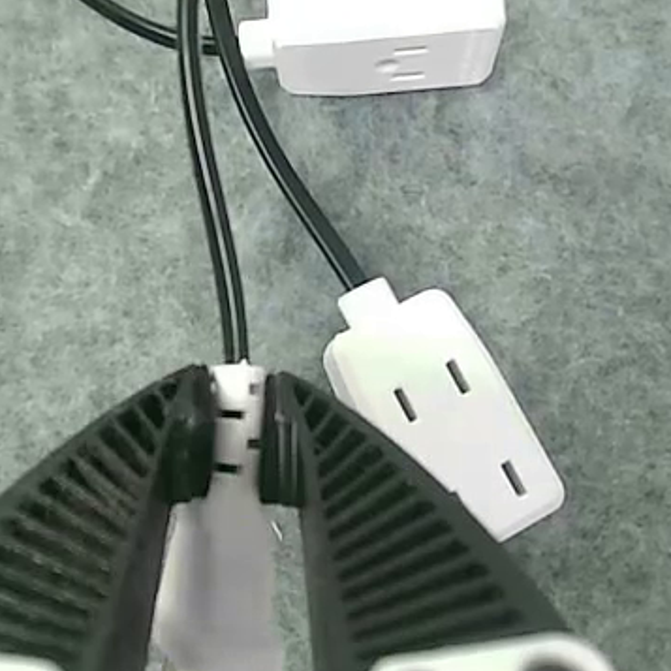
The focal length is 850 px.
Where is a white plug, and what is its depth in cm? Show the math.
Pixel: (408, 363)
Opposite edges: (355, 290), (522, 531)
Size in the image = √((522 - 355)² + (531 - 290)²) = 293 px
True size ≈ 5.7 cm
Distance = focal length × true size / size in the image = 850 × 5.7 / 293 = 16.5 cm
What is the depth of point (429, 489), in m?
0.102
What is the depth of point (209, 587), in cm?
12.7
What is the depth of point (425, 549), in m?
0.094
